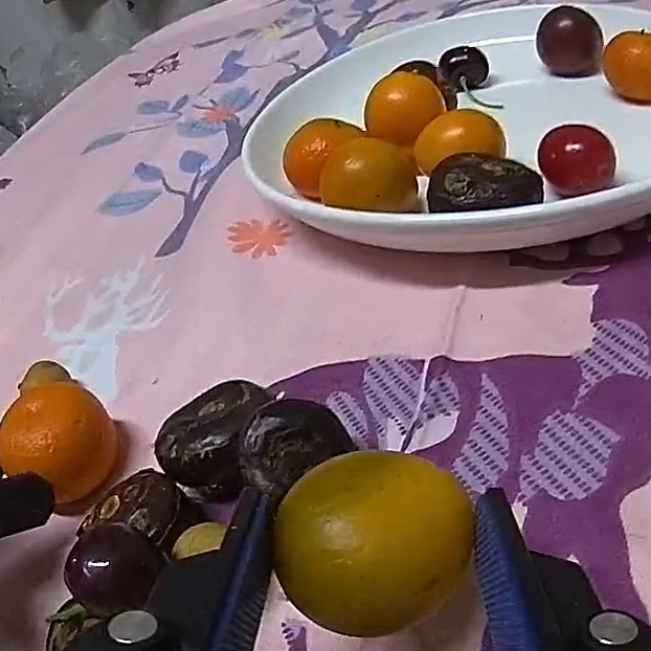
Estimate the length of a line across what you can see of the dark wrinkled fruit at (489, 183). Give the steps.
Physical size ≈ 4.1 cm
Edges: (429, 183), (543, 183)
Apparent size = 543 − 429 = 114 px
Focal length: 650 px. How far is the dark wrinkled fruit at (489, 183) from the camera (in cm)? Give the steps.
Distance = focal length × physical size / apparent size = 650 × 4.1 / 114 = 23.4 cm
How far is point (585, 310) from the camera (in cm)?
21.0
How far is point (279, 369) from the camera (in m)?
0.231
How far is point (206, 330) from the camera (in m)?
0.262
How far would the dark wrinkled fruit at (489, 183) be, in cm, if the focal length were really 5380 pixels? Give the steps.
Distance = focal length × physical size / apparent size = 5380 × 4.1 / 114 = 193.5 cm
